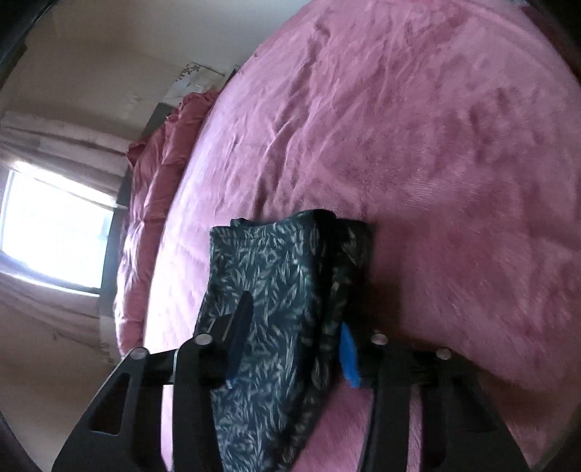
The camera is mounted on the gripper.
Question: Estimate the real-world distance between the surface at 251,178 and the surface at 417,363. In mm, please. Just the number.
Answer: 220

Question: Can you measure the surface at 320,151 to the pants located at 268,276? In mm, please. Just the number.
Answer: 99

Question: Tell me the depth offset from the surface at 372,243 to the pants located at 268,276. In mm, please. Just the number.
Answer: 32

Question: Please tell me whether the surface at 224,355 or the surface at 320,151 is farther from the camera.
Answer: surface at 320,151

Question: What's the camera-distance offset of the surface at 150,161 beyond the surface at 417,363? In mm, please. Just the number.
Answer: 1087

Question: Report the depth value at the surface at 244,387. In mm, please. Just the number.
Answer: 134

